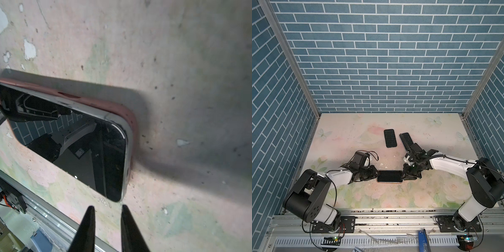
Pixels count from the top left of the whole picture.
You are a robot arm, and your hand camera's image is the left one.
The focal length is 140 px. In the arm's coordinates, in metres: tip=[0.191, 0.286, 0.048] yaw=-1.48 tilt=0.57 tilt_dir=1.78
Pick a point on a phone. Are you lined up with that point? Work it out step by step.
Phone: pixel (75, 148)
Spot straight below the gripper: (118, 189)
Gap right in the picture: about -0.041 m
Gap up in the picture: about 0.021 m
Picture right, in the arm's axes = (cos(yaw), sin(yaw)) = (cos(-1.48), sin(-1.48)) = (0.091, -0.996)
Picture up, in the arm's axes = (-sin(yaw), cos(yaw)) = (0.996, 0.091)
Move = gap right * picture right + gap up * picture up = -0.041 * (0.091, -0.996) + 0.021 * (0.996, 0.091) = (0.017, 0.043) m
New position = tip + move = (0.191, 0.286) + (0.017, 0.043) = (0.208, 0.329) m
Distance to move = sqrt(0.017^2 + 0.043^2) = 0.046 m
Lined up (within 0.02 m)? 0.046 >= 0.02, so no
